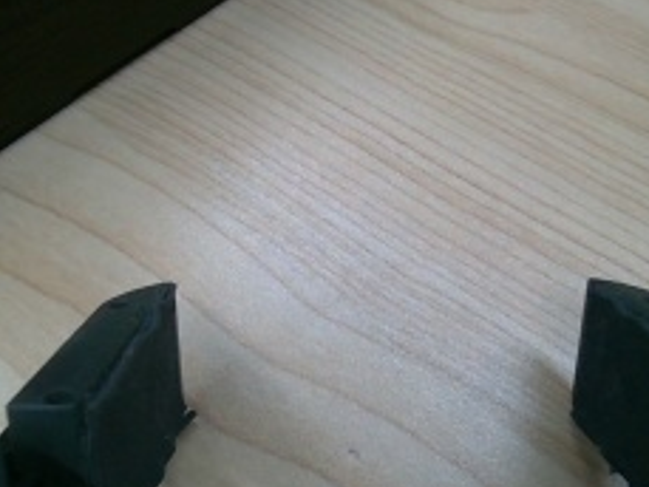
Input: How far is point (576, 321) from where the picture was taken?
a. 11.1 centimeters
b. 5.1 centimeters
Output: a
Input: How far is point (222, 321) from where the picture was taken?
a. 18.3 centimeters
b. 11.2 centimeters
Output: b
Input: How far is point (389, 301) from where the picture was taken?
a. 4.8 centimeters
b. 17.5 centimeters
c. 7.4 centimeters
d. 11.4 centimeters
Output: d
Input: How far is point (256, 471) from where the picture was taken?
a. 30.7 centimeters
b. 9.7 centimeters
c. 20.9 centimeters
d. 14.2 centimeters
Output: b
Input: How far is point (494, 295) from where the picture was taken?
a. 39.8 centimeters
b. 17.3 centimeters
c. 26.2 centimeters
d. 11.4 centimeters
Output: d
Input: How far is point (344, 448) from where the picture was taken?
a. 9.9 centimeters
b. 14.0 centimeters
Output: a
